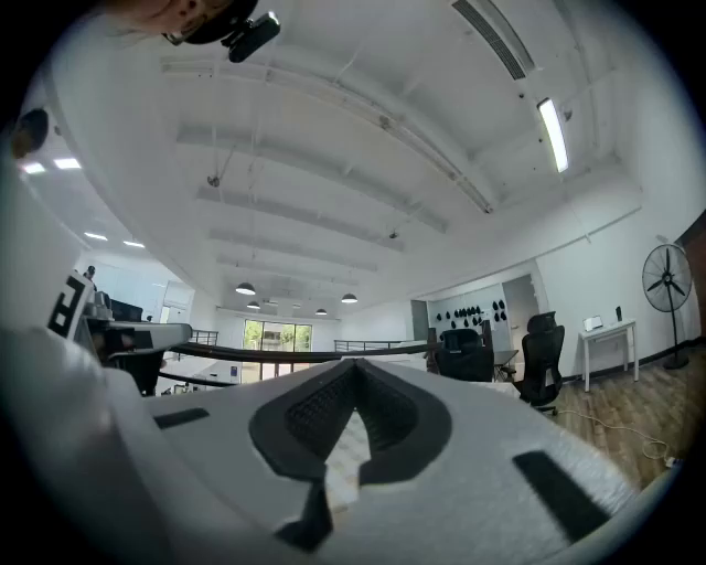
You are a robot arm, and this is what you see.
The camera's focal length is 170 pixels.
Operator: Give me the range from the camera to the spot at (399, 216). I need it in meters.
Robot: about 3.555 m
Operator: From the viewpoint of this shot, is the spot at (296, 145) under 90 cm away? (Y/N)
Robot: N
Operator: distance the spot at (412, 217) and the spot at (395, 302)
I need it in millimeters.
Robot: about 2996 mm
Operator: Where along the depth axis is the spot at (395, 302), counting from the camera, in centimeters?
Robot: about 548.4 cm
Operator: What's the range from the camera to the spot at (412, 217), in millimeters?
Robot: about 3400 mm
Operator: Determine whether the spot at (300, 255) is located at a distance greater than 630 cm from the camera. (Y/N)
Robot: N
